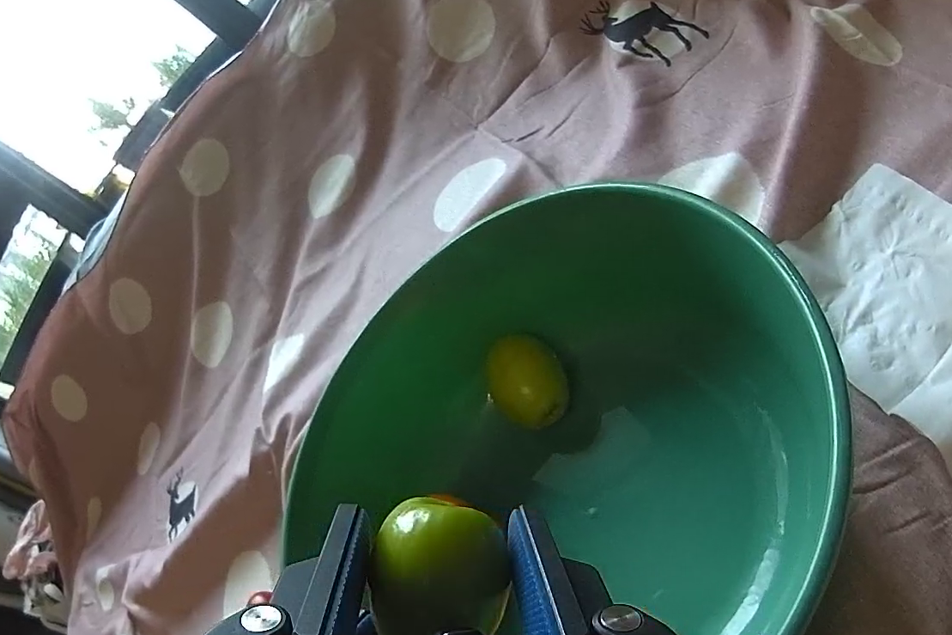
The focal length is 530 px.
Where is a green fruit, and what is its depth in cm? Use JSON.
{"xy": [525, 377], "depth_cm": 22.5}
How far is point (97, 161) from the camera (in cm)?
105.0
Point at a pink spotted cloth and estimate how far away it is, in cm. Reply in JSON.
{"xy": [425, 78], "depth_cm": 43.1}
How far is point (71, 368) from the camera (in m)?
0.604
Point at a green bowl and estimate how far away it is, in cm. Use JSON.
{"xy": [697, 462], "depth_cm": 18.0}
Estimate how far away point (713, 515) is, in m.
0.167
